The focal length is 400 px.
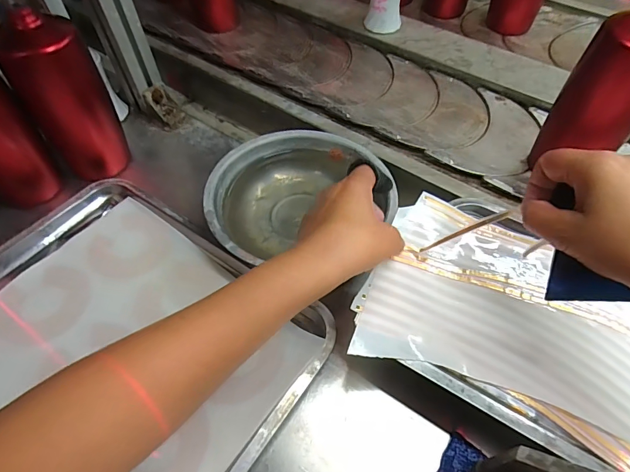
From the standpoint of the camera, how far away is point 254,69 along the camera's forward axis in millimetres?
598

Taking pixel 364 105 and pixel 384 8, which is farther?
pixel 384 8

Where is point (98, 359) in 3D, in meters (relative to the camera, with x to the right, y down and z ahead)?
(-0.124, 0.071, 0.231)

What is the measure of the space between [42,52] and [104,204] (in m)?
0.17

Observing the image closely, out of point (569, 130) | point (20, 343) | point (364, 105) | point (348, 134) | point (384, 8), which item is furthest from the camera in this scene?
point (384, 8)

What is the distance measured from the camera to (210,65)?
0.60 meters

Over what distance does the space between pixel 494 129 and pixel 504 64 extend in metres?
0.14

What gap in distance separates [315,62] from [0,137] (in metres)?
0.42

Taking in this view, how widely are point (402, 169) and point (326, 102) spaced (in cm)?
16.9

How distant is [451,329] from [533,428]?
3.56 inches

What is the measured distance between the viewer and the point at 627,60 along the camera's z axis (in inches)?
14.39

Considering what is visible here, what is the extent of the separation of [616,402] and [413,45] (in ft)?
1.80

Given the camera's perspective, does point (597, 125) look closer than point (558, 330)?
No

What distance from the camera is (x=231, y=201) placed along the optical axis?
17.84 inches

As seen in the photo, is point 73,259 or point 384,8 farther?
point 384,8

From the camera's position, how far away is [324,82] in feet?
1.94

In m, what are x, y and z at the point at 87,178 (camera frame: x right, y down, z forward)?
(-0.287, -0.073, 0.509)

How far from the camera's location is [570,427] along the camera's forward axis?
294mm

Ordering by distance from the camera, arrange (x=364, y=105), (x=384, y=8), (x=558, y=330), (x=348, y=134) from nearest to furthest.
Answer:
(x=558, y=330), (x=348, y=134), (x=364, y=105), (x=384, y=8)

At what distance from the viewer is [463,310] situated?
351 millimetres

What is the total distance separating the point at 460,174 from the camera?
1.595ft

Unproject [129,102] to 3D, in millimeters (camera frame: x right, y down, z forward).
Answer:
(-273, -198, 592)

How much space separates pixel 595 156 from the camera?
0.25 meters
